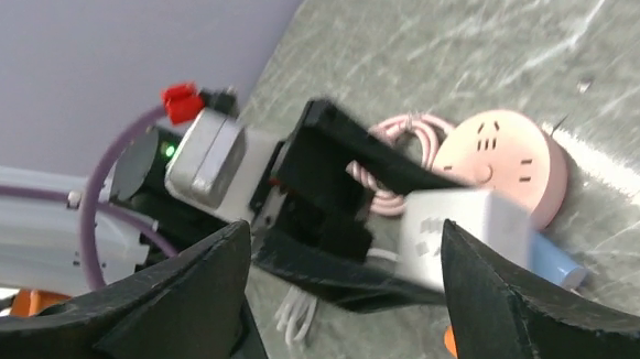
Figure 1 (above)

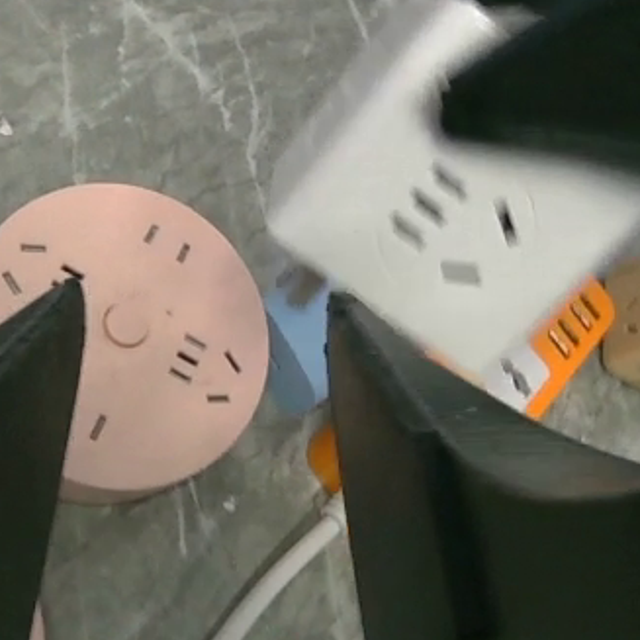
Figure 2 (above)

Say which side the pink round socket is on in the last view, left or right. Left.
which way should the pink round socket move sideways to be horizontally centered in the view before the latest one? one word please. Left.
